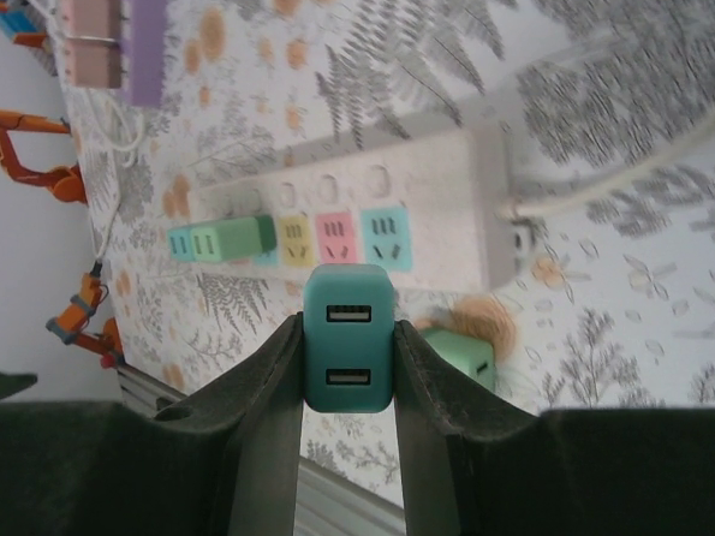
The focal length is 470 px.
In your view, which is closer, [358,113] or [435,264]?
[435,264]

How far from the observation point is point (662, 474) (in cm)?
3.2

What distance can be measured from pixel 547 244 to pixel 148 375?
0.682 m

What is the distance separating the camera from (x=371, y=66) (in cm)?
27.9

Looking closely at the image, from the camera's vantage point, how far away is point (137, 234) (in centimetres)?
63.0

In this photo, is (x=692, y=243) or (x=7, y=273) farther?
(x=7, y=273)

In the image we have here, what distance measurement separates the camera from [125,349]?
31.05 inches

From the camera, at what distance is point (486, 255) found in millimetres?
218

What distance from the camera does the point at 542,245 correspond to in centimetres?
22.7

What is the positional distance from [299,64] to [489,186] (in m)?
0.179

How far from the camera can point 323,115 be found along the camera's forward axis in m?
0.317

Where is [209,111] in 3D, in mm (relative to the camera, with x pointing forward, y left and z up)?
(424, 134, 142)

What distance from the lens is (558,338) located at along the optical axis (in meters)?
0.232

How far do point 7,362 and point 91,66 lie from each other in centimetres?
55.3

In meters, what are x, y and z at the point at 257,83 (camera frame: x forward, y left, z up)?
(0.363, 0.077, 0.143)

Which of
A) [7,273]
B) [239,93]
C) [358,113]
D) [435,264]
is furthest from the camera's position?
[7,273]

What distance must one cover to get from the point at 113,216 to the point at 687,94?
2.294 ft

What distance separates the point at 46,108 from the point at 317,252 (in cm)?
73.8

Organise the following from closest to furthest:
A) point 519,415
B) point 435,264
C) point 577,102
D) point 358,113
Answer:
point 519,415 < point 577,102 < point 435,264 < point 358,113

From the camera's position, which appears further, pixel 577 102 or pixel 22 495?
pixel 577 102

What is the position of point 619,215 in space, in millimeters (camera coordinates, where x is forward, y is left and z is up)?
(200, -111, 22)

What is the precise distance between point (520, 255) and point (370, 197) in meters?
0.085

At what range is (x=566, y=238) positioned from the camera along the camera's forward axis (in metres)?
0.218
